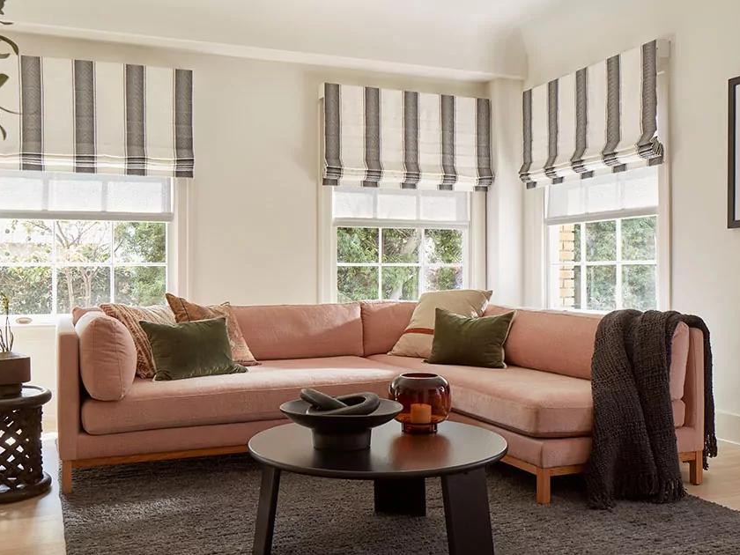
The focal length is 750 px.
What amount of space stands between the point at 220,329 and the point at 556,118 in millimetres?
3013

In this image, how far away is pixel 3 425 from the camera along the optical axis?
10.7ft

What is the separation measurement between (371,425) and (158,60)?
3.68m

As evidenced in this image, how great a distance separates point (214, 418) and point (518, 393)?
1441 mm

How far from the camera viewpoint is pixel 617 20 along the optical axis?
16.7 feet

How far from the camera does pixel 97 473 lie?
371cm

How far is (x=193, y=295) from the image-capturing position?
528 centimetres

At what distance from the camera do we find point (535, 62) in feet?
19.4

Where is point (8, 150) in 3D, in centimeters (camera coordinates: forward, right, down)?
(478, -231, -81)

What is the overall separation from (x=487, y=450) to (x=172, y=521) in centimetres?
130

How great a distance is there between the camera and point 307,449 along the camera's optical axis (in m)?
2.58

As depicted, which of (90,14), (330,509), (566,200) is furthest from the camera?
(566,200)

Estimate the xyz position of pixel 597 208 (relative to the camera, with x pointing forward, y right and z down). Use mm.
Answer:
(5342, 1604, -487)

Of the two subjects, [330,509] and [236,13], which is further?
[236,13]

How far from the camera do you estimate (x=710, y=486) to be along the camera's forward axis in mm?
3459

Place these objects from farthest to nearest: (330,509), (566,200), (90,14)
1. (566,200)
2. (90,14)
3. (330,509)

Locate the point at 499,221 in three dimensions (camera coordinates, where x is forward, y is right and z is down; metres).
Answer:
(6.04, 1.04, -0.45)

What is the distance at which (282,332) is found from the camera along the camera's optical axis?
469cm

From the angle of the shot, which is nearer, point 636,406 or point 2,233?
point 636,406

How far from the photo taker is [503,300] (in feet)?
19.9

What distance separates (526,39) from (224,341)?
3.54 meters

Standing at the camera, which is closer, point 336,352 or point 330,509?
point 330,509

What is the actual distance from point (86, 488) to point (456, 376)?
189 centimetres
